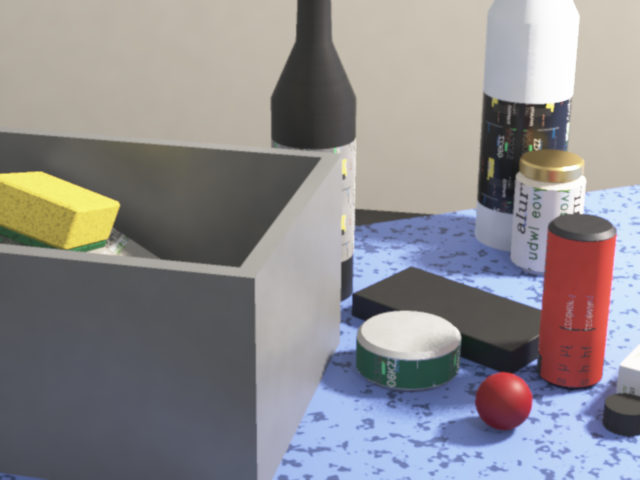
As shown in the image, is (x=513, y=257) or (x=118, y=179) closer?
(x=118, y=179)

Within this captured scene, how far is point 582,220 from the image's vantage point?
1.003m

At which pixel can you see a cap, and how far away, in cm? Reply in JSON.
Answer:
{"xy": [622, 414], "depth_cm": 95.4}

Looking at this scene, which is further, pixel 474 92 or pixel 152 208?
pixel 474 92

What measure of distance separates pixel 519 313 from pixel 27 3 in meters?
2.837

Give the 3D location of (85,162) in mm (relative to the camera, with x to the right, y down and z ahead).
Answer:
(-197, -65, 1080)

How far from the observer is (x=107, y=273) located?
82.7cm

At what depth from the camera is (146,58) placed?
11.976 ft

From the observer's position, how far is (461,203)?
363.7 cm

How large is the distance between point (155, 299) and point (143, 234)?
27.3cm

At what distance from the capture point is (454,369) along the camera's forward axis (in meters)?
1.032

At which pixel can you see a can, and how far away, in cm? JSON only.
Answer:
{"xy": [576, 300], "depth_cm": 99.3}

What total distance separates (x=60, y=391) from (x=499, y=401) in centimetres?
31.7

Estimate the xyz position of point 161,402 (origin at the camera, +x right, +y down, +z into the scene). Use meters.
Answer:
(-0.105, 0.108, 0.854)

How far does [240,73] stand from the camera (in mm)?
3615

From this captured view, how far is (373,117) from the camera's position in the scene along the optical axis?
3.591 metres

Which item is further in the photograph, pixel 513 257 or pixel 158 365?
pixel 513 257

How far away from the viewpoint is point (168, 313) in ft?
2.716

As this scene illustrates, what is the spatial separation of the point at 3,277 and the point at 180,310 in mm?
123
